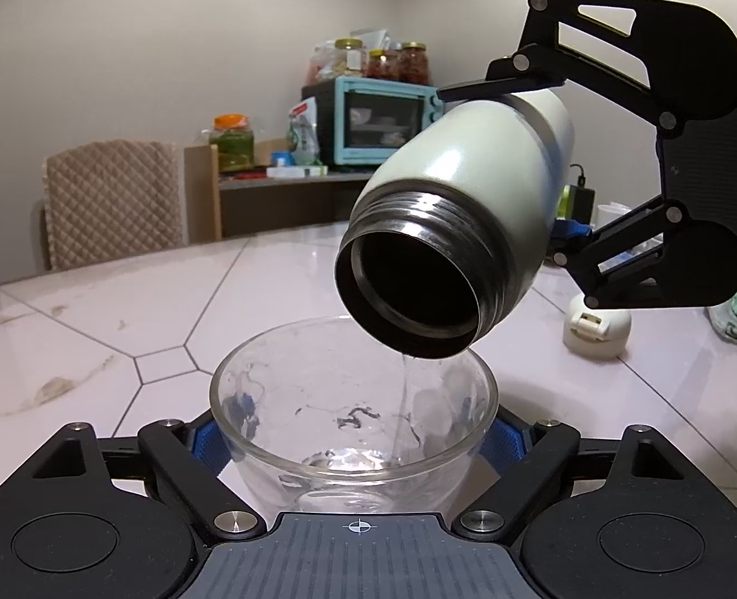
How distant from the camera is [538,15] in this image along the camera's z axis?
13.7 centimetres

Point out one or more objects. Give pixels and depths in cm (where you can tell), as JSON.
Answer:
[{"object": "white marble table", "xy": [78, 333], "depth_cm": 32.2}, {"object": "clear glass bowl", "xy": [256, 378]}, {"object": "padded chair", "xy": [111, 204], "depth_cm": 101.3}, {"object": "blue toaster oven", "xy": [373, 120], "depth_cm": 129.7}, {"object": "bottle", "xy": [474, 192]}, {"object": "white cap", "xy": [594, 333], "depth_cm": 29.6}]

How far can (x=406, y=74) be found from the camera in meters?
1.311

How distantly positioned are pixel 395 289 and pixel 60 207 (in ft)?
3.893

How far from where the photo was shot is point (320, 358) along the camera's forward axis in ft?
0.431

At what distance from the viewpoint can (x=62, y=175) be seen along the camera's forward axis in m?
0.897

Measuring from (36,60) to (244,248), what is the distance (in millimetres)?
1085

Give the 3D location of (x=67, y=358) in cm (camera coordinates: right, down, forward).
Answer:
(-24.7, 4.9, 27.9)

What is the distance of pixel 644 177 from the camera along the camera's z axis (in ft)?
2.909

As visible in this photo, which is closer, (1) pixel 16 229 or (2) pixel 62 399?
(2) pixel 62 399

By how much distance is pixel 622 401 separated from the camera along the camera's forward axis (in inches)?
9.90

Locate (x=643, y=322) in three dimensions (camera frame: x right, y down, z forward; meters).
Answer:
(0.292, 0.025, 0.378)

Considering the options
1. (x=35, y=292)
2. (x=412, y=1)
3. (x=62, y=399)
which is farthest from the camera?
(x=412, y=1)

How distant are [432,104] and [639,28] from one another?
1373mm

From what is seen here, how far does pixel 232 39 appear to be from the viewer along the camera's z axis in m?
1.173

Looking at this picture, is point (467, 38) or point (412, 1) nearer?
point (467, 38)

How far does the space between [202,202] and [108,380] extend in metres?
1.020

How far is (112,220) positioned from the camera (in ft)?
3.356
